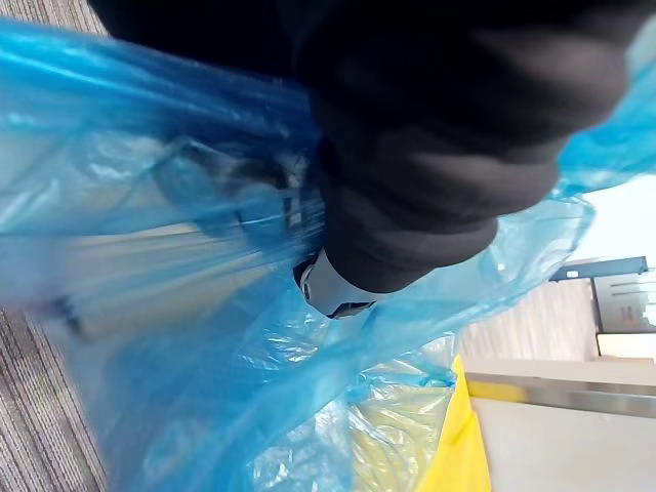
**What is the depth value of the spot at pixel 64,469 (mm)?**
About 422 mm.

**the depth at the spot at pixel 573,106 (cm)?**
About 5.5 cm.

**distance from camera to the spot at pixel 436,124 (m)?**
About 0.064 m.

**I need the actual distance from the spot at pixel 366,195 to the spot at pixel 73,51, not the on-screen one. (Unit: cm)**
About 10.9 cm.

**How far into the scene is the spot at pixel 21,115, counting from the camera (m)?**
About 0.107 m.

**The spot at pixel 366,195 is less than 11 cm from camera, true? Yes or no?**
Yes.

